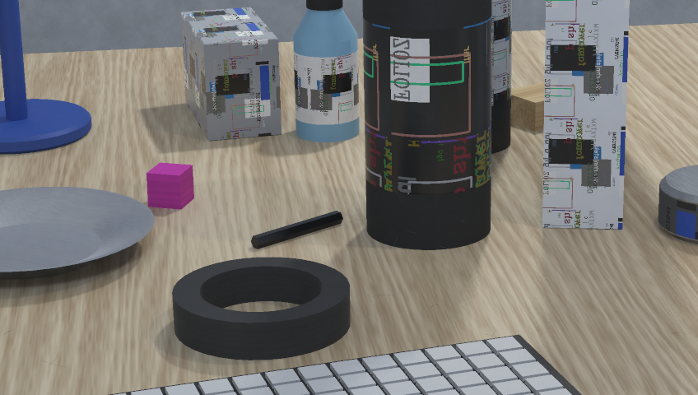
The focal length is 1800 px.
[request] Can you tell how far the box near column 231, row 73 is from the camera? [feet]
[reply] The distance from the camera to the box near column 231, row 73 is 4.8ft.
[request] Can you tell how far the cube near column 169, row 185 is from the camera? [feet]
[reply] The distance from the camera to the cube near column 169, row 185 is 4.3ft.
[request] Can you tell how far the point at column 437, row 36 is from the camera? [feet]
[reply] The distance from the camera to the point at column 437, row 36 is 3.9ft.
